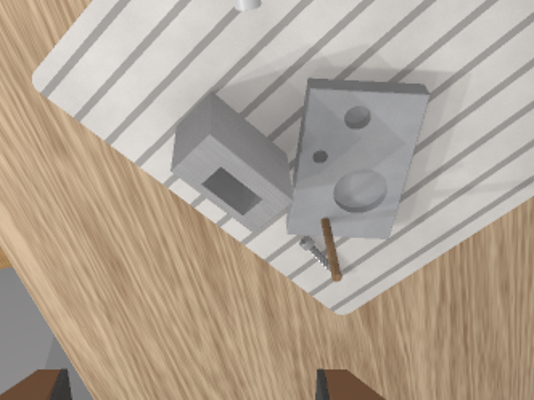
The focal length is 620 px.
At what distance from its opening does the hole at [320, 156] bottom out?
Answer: 11mm
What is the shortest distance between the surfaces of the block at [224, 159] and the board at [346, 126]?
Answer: 6mm
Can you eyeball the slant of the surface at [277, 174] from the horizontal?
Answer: 90°
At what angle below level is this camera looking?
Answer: 54°
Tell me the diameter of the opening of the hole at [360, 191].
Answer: 35mm
